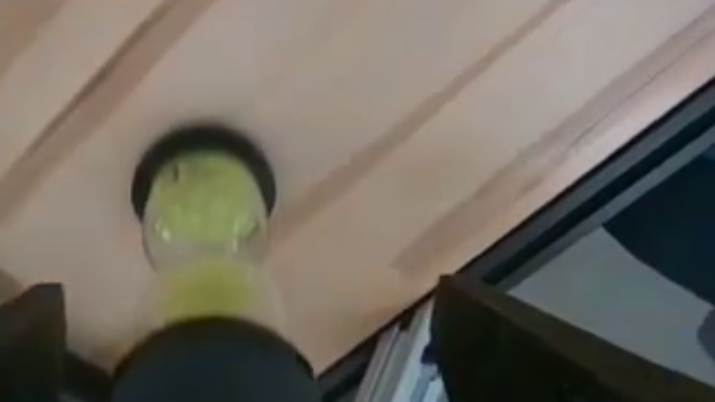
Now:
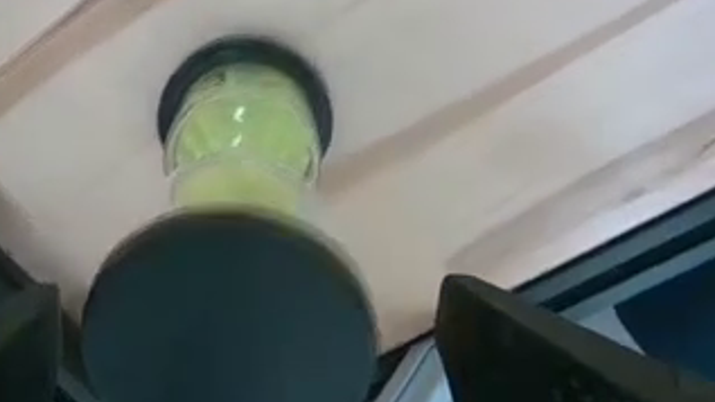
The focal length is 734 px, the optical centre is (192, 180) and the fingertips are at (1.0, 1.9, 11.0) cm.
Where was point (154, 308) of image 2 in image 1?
[157, 399]
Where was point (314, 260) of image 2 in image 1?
[269, 345]
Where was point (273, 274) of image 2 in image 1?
[237, 361]
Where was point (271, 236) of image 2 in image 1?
[234, 331]
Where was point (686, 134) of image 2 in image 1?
[558, 135]
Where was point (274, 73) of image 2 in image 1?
[216, 156]
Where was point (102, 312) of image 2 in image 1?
out of view
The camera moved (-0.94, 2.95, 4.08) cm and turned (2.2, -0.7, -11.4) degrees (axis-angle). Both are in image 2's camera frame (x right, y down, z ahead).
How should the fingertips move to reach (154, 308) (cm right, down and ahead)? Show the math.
In image 1: (157, 399)
Lens distortion: small
With the camera's turn undone = (157, 399) rotated by (-2.2, 0.7, 11.4) degrees = (120, 419)
Parallax in y = 419 - 308 = 111 px
Pixels from centre = 419 - 180 = 239 px
Depth = (focal length · move down - pixels from centre · move ahead) / parallax = (734 · 2.95 - 239 · 4.08) / 111 = (2165.3 - 975.12) / 111 = 1190.18 / 111 = 10.7 cm
Right of the camera = (x - centre x) · depth / focal length = (154 - 192) · 10.7 / 734 = -0.6 cm
Down from the camera = (y - centre y) · depth / focal length = (308 - 180) · 10.7 / 734 = 1.9 cm
Offset = (right, down, depth) - fingertips = (-0.6, 1.9, 10.7) - (1.0, 1.9, 11.0) = (-1.6, 0.0, -0.3) cm
Would the fingertips close on that exact spot? yes
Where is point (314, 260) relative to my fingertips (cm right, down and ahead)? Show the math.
In image 1: (269, 345)
Lens distortion: small
With the camera's turn undone = (269, 345) rotated by (-2.2, 0.7, 11.4) degrees = (241, 388)
Parallax in y = 388 - 260 = 128 px
Pixels from centre = 388 - 180 = 208 px
Depth = (focal length · move down - pixels from centre · move ahead) / parallax = (734 · 2.95 - 208 · 4.08) / 128 = (2165.3 - 848.64) / 128 = 1316.66 / 128 = 10.3 cm
Right of the camera = (x - centre x) · depth / focal length = (314 - 192) · 10.3 / 734 = 1.7 cm
Down from the camera = (y - centre y) · depth / focal length = (260 - 180) · 10.3 / 734 = 1.1 cm
Offset = (right, down, depth) - fingertips = (1.7, 1.1, 10.3) - (1.0, 1.9, 11.0) = (0.7, -0.8, -0.7) cm
Would the fingertips close on that exact spot? yes
